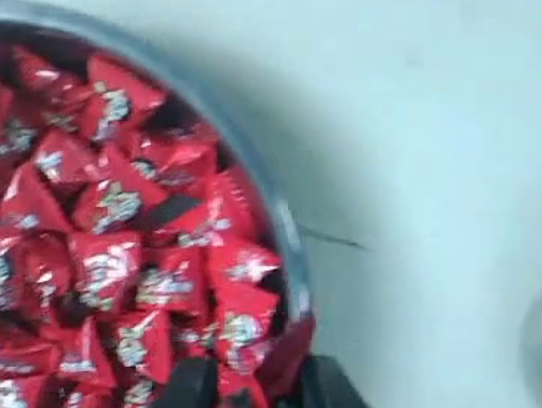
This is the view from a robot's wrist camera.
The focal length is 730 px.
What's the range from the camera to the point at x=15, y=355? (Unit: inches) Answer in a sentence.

I'd say 10.8 in.

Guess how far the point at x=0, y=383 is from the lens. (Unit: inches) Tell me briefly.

Somewhere near 11.0 in.

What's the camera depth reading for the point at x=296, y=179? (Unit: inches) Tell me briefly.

11.3 in.

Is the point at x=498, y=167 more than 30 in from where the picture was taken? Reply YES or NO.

NO

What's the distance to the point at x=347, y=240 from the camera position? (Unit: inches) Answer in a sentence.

I'd say 11.4 in.

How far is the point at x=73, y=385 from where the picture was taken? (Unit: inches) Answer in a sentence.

It's about 11.2 in away.

